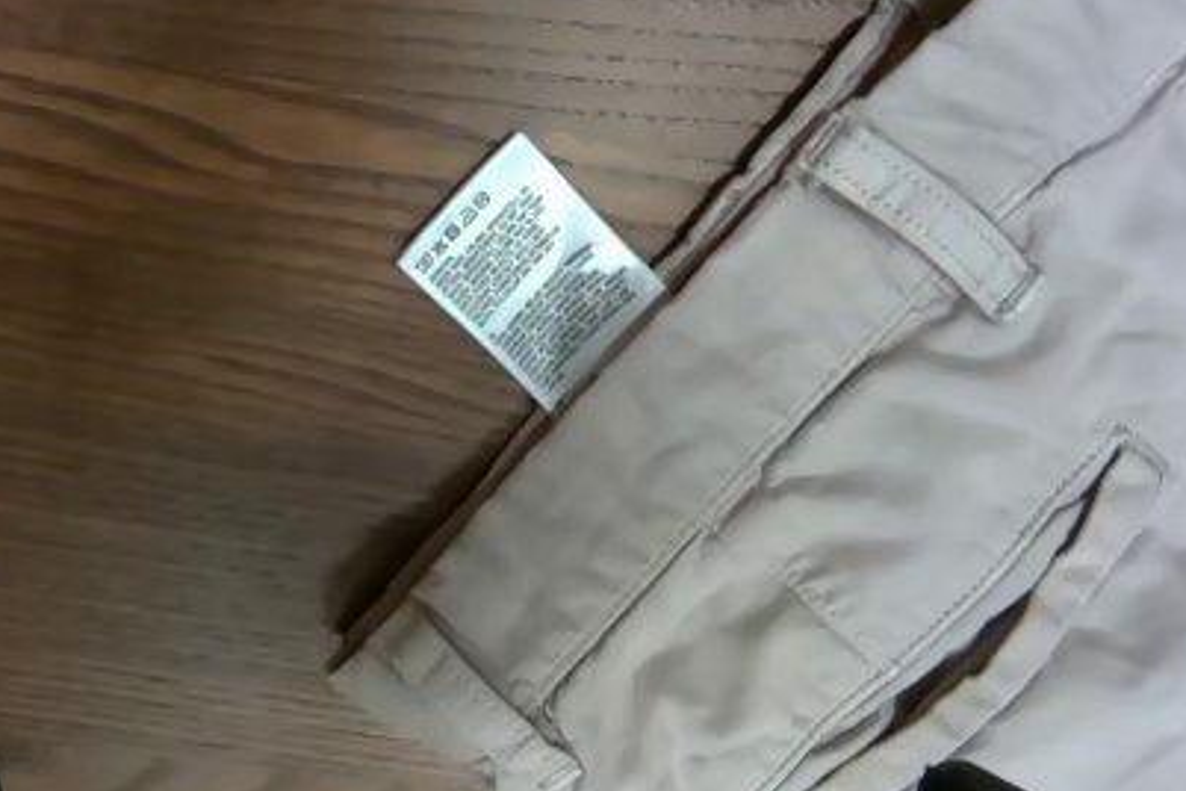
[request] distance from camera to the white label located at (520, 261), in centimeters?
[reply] 20.2
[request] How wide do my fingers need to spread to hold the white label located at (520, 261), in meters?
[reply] 0.047
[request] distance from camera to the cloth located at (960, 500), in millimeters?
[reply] 225
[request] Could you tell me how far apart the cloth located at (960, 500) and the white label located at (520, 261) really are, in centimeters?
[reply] 11.9
